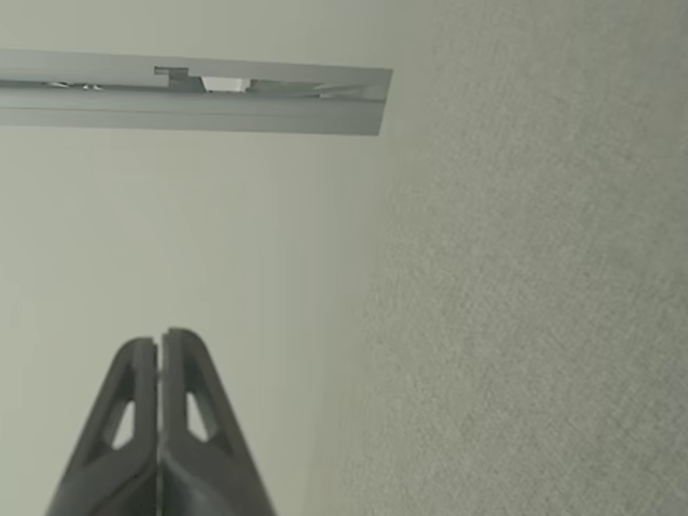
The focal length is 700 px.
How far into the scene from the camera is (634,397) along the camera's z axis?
8.71 inches

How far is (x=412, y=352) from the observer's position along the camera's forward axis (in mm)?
369

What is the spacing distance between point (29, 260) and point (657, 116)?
0.687m

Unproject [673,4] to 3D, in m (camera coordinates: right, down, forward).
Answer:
(0.086, -0.068, 0.212)

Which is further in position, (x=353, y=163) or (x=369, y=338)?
(x=353, y=163)

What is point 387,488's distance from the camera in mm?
400

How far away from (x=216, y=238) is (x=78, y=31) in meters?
0.269

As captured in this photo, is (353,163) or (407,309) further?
(353,163)

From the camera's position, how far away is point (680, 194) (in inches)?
8.21

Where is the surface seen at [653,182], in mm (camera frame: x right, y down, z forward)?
(82, -21, 217)

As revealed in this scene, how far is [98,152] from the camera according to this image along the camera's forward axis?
2.312 ft

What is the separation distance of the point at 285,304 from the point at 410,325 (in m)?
0.480

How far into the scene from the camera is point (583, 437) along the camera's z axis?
0.241m

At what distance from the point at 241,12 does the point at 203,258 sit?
0.274 meters

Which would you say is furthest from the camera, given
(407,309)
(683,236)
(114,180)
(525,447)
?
(114,180)

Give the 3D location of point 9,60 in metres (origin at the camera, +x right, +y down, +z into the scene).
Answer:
(-0.329, -0.200, 0.643)

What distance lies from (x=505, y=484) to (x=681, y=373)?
94 millimetres

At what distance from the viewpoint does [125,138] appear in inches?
27.77

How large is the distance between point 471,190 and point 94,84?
1.624ft

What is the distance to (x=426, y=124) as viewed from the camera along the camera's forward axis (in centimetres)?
37.0

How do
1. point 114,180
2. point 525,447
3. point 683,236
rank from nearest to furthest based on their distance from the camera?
1. point 683,236
2. point 525,447
3. point 114,180

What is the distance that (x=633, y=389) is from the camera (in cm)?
22.2

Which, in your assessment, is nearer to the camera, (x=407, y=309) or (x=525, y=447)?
(x=525, y=447)
